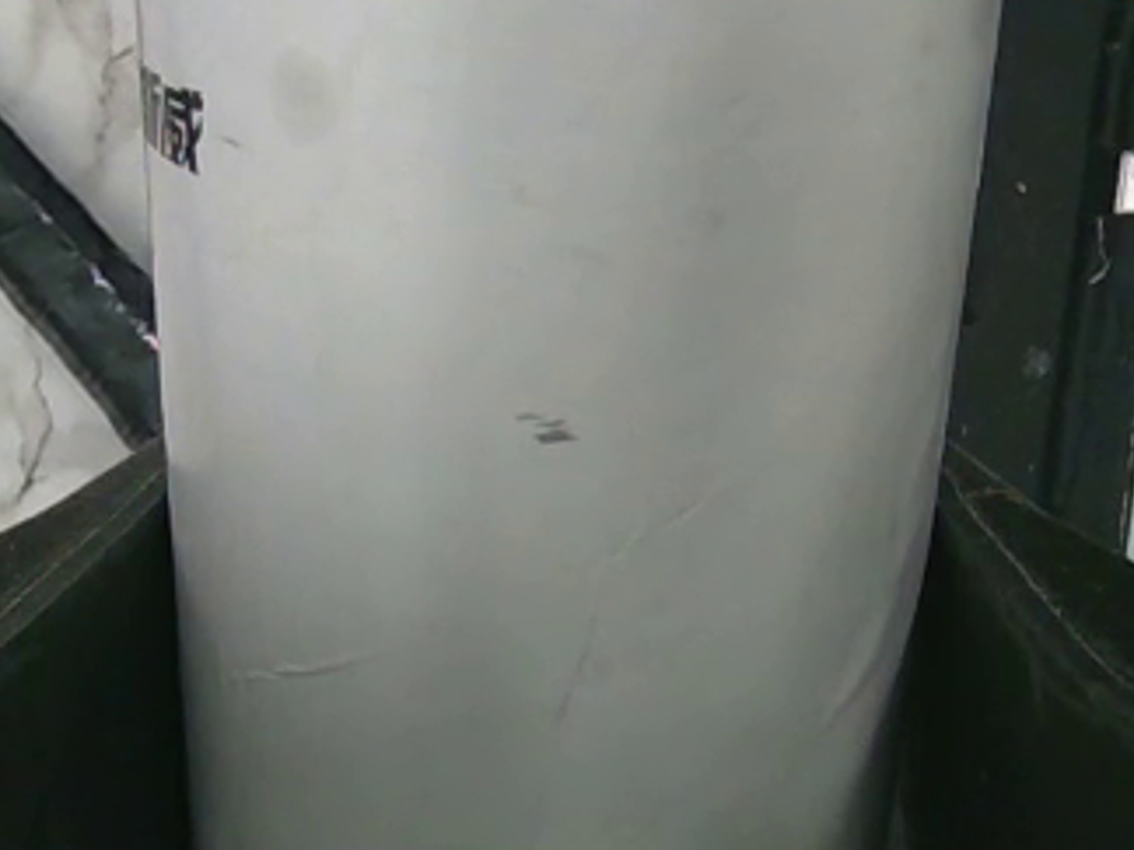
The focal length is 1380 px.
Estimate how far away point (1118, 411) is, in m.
0.32
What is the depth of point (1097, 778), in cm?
7.5
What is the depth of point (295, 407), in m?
0.09
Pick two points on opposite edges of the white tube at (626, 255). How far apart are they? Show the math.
Physical size ≈ 5.5 cm
Edges: (155, 255), (964, 255)
Size in pixels = 964 - 155 = 809 px
